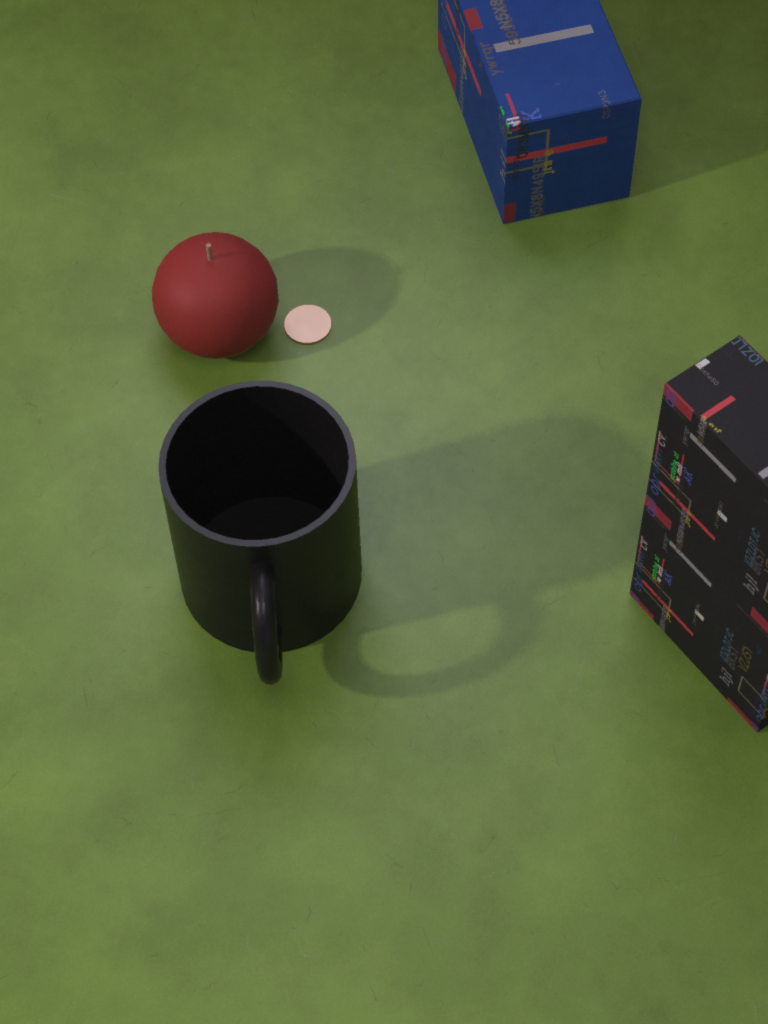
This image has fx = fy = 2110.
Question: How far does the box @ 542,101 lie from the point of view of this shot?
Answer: 101.1 cm.

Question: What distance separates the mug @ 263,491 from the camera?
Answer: 97.5 cm.

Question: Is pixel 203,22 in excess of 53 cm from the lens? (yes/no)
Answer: Yes.

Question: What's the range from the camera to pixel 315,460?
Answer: 94.0 cm.

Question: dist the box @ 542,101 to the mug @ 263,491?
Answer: 23.2 cm.

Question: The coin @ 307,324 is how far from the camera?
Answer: 103.4 cm.

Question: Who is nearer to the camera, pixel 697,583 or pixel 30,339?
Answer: Pixel 697,583.

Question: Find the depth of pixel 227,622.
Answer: 92.4 cm.

